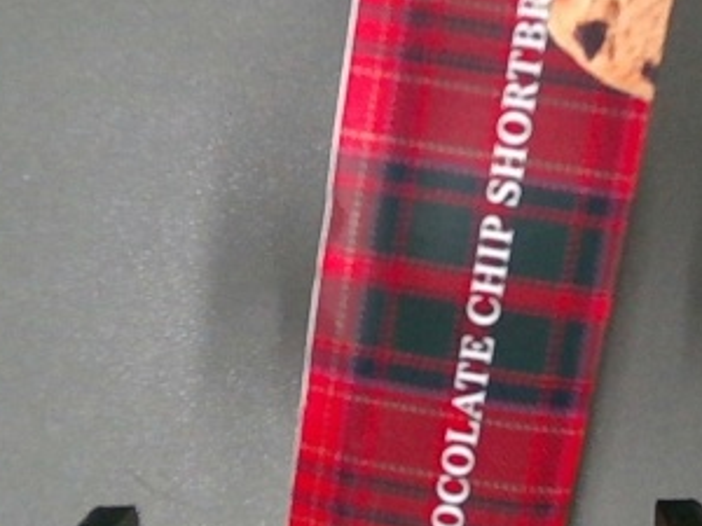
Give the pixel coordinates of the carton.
[485, 300]

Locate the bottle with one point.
I don't see any bottle in this image.

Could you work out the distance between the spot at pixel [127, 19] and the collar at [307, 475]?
This photo doesn't show any collar.

